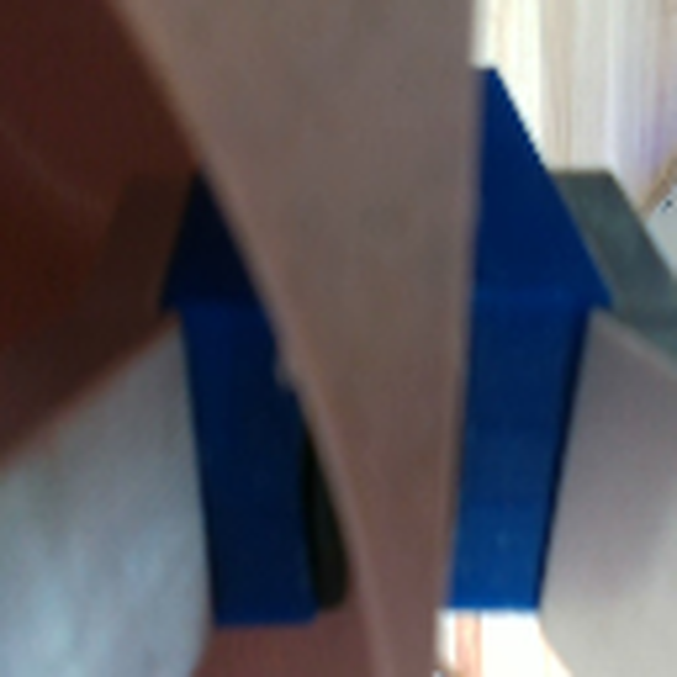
**What's the depth of the spot at pixel (473, 653) in this frame?**
Approximately 921 millimeters.

**Guess how far the spot at pixel (452, 626) is from the lens.**
914 millimeters from the camera.

**What's the distance from my viewpoint to the spot at pixel (552, 103)?**
It's about 621 millimeters away.

